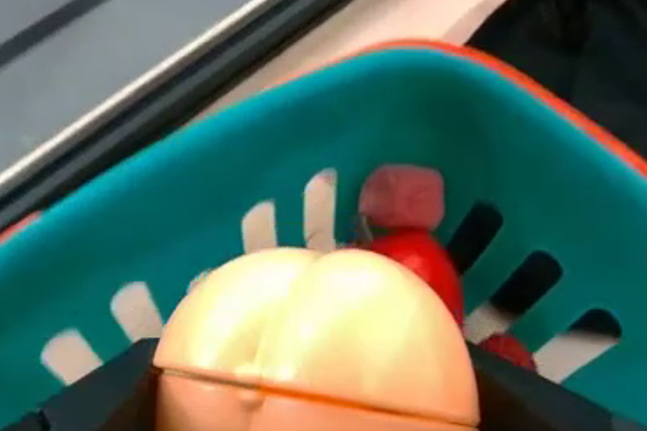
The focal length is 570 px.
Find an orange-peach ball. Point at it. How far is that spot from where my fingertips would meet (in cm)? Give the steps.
Where the fingertips would meet: at (303, 365), depth ≈ 11.0 cm
Orange-peach ball: at (313, 407), depth ≈ 7.5 cm
Ahead = object depth - fingertip depth = 7.5 - 11.0 = -3.5 cm
Right of the fingertips ≈ -0.2 cm
Down from the fingertips ≈ 0.0 cm
Distance = √(ahead² + right² + down²) = √((-3.5)² + (-0.2)² + 0.0²) = 3.5 cm
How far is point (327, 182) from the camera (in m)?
0.206
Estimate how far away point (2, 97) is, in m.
1.446
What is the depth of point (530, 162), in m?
0.181
